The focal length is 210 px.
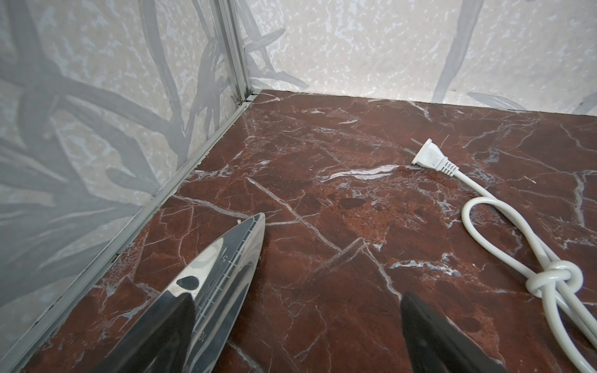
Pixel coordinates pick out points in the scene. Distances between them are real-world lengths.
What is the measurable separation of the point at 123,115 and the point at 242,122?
0.508ft

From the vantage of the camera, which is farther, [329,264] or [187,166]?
[187,166]

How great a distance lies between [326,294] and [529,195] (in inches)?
9.36

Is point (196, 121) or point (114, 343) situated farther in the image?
point (196, 121)

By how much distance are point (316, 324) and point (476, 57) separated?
42.9 centimetres

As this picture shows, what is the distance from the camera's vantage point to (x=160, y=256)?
0.650 feet

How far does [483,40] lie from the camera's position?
1.032 ft

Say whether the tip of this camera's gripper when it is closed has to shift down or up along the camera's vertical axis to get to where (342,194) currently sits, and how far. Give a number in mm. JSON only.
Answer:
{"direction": "up", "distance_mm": 42}

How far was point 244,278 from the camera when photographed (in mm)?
163

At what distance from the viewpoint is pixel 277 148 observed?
0.975 feet

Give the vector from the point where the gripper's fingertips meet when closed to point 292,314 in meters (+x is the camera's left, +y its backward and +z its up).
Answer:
(0.003, -0.065, -0.042)

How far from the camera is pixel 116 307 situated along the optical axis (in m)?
0.171

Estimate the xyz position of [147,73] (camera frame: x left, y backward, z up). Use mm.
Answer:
(201, -282, 142)

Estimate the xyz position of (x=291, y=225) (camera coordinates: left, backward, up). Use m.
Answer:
(0.005, -0.213, -0.038)

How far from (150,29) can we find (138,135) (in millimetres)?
132

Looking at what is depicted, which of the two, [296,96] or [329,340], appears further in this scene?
[296,96]

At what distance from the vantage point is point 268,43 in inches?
15.89

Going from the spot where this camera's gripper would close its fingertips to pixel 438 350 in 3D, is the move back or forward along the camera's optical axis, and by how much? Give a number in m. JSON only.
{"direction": "back", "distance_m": 0.025}

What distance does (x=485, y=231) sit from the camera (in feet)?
0.642

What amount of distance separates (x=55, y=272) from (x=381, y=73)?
521 mm

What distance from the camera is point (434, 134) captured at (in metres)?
0.295

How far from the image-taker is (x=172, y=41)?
308 millimetres

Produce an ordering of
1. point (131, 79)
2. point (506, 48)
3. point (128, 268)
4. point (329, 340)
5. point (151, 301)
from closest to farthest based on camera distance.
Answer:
1. point (329, 340)
2. point (151, 301)
3. point (128, 268)
4. point (131, 79)
5. point (506, 48)

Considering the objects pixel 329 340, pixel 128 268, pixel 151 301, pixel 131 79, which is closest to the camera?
pixel 329 340

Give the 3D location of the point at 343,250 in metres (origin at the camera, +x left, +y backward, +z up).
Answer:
(-0.043, -0.192, -0.055)

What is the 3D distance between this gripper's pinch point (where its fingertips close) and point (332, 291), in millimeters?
86

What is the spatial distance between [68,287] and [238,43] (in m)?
0.427
